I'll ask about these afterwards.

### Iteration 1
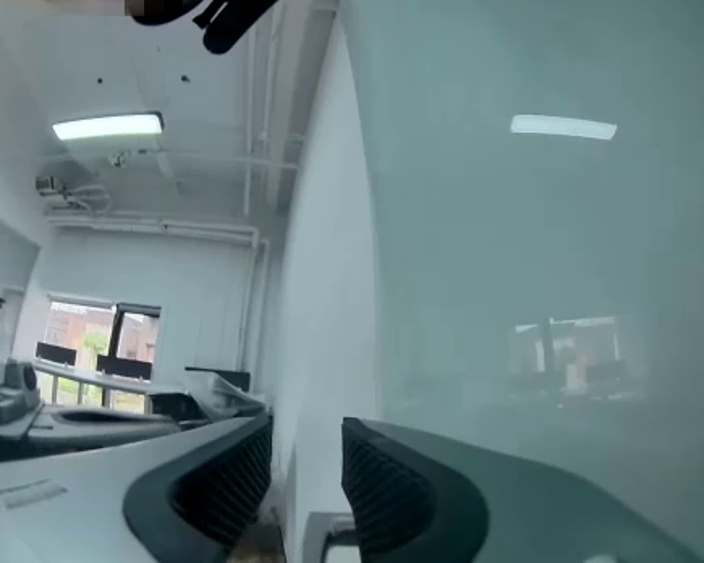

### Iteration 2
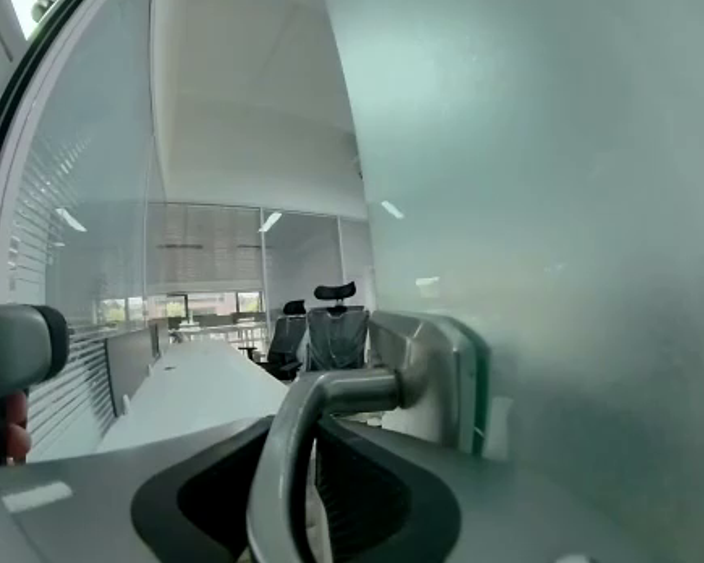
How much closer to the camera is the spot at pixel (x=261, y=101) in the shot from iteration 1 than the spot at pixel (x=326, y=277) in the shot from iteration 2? 5.1 ft
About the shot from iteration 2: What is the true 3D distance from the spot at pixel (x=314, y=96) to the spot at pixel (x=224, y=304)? 9.9 ft
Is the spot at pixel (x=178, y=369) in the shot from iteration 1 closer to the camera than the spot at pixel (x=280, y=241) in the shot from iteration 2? yep
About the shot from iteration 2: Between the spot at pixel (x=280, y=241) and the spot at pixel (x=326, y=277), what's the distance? 2.8 ft
